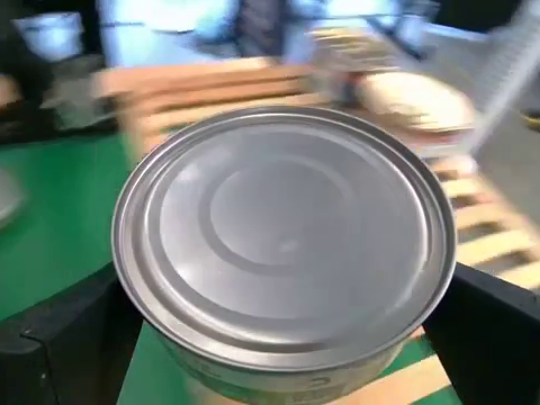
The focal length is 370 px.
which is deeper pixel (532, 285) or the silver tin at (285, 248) pixel (532, 285)
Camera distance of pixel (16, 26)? ~39.4 cm
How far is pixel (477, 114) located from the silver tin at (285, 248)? ~200.4 cm
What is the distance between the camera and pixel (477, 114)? ~178.3 cm
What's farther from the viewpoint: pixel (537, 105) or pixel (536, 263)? pixel (537, 105)
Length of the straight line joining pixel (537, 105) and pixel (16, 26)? ~317.8 cm
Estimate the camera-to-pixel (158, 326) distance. ~7.3 cm
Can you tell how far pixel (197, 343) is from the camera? ~7.2 cm
